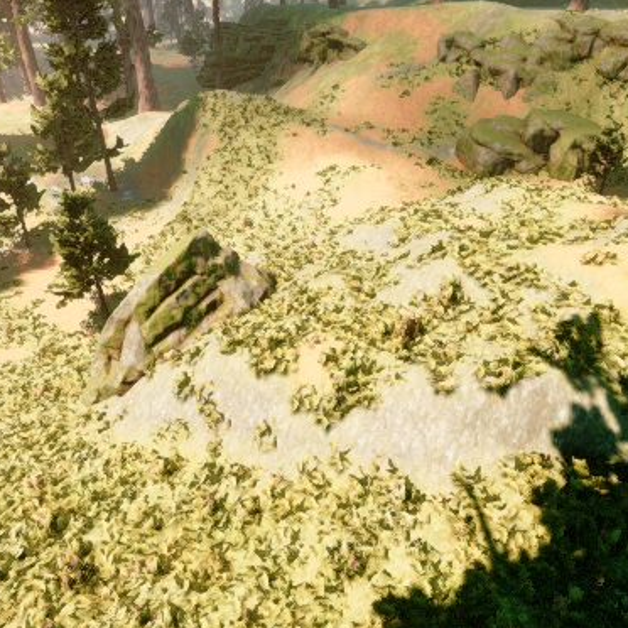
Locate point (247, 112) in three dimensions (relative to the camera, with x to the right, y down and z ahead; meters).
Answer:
(-4.20, -12.74, 32.29)

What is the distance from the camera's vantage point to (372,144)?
3064cm

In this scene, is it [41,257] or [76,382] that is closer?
[76,382]

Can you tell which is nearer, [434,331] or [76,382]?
[434,331]

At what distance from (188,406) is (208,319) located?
123 inches

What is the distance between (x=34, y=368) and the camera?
821 inches

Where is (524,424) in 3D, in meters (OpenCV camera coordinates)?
(4.03, 2.02, 10.95)

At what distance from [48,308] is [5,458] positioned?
12.0 meters

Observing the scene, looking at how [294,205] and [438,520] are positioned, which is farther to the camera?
[294,205]

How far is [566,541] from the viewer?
942 cm

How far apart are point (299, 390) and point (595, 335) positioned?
21.5ft

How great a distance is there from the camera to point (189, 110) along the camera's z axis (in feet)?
117

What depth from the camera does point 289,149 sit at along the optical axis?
29.8 metres

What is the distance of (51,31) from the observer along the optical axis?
30.5 meters

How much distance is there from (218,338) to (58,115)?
23.5 m

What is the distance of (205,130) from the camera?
33.7m

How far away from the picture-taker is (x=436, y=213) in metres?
20.5

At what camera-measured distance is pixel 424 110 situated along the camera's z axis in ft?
109

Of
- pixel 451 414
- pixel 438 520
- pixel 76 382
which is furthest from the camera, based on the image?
pixel 76 382

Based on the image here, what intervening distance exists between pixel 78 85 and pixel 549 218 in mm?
28422

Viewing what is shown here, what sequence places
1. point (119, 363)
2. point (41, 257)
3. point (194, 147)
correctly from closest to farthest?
1. point (119, 363)
2. point (41, 257)
3. point (194, 147)

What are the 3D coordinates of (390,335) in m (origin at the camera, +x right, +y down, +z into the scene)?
(1.90, 0.43, 13.71)

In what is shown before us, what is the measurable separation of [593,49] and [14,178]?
3286 cm
